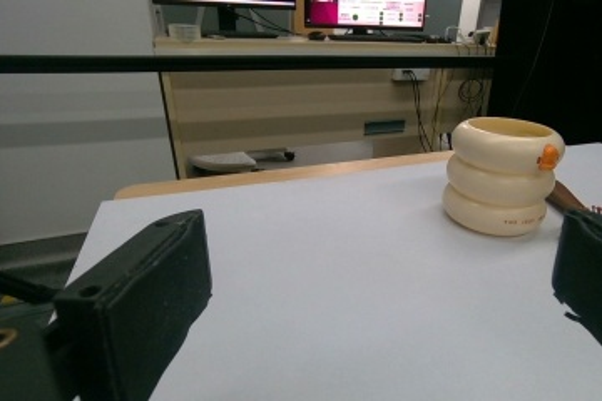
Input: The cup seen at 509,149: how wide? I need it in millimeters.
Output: 103
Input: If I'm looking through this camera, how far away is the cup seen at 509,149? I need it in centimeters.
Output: 33.7
